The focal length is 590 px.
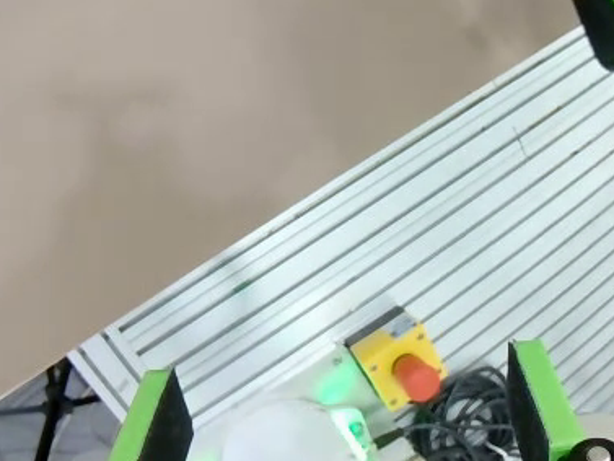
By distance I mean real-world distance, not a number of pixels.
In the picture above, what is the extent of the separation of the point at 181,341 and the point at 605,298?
542mm

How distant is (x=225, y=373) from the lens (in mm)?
599

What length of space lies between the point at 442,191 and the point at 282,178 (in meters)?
0.251

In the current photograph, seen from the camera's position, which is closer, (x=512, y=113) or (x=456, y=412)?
(x=512, y=113)

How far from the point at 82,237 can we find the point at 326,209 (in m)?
0.263

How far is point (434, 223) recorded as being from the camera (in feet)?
2.054

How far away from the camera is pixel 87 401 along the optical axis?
108.7cm

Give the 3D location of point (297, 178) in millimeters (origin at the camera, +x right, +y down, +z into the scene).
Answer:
(-7, -38, 432)

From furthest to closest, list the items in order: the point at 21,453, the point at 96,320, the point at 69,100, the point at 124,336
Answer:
the point at 21,453 > the point at 124,336 > the point at 96,320 > the point at 69,100

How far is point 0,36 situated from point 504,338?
61.7cm

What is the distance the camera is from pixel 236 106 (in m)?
0.410

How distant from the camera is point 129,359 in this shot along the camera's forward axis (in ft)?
1.873

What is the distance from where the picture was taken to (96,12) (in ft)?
1.213

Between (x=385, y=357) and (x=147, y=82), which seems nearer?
(x=147, y=82)

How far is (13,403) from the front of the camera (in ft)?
4.235

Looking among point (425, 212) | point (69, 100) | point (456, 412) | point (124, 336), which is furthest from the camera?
point (456, 412)

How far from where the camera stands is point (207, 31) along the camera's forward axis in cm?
39.3

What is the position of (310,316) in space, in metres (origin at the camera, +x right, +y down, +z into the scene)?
(0.003, 0.090, 0.611)

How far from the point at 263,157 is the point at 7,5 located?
0.704 feet

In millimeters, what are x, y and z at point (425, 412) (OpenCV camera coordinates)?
(135, 211, 651)

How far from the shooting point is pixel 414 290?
63.7 cm

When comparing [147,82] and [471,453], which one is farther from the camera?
[471,453]

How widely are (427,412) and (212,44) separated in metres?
0.472
